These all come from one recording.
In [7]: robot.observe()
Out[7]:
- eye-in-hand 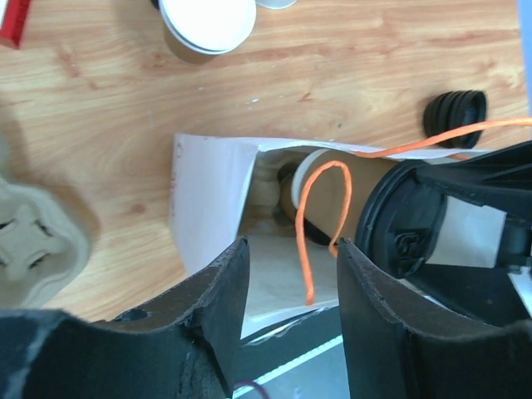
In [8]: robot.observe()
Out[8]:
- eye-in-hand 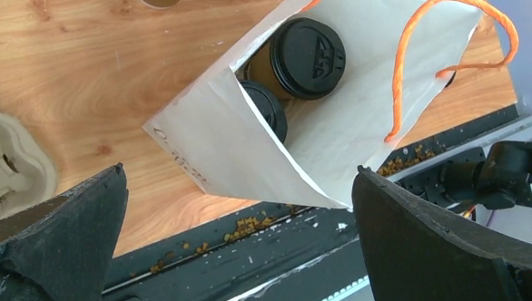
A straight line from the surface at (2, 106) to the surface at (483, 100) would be 75.9 centimetres long.
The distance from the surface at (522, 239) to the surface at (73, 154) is 77.3 centimetres.
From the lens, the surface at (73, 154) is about 40.9 centimetres away.
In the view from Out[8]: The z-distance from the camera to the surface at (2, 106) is 38.0 centimetres.
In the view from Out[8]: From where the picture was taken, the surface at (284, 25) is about 40.9 centimetres away.
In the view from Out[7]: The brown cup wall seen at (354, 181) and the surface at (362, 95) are 33.2 centimetres apart.
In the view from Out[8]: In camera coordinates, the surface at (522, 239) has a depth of 75.1 centimetres.
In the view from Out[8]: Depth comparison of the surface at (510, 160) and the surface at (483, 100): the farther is the surface at (483, 100).
